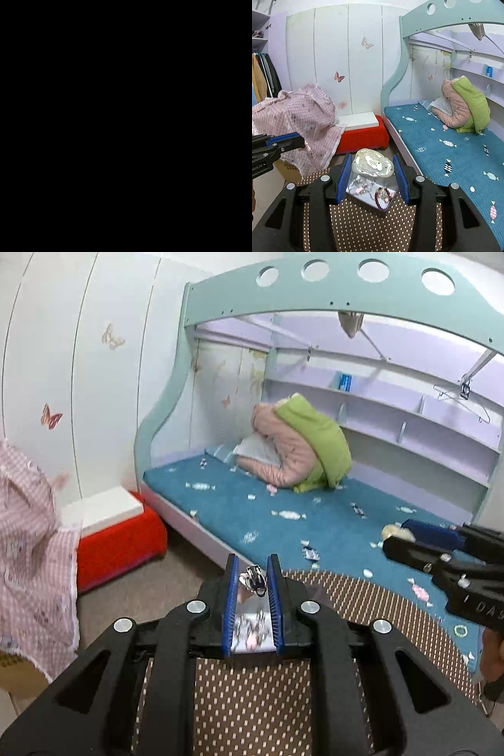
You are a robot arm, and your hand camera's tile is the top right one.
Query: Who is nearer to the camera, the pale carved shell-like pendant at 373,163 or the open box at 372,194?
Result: The pale carved shell-like pendant.
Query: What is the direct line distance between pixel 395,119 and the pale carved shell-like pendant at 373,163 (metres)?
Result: 1.188m.
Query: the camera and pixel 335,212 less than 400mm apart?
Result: Yep.
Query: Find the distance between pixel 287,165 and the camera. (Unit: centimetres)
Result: 79.7cm.
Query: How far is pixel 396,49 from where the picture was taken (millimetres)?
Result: 1223mm.
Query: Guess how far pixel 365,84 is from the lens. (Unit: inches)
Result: 54.3in.
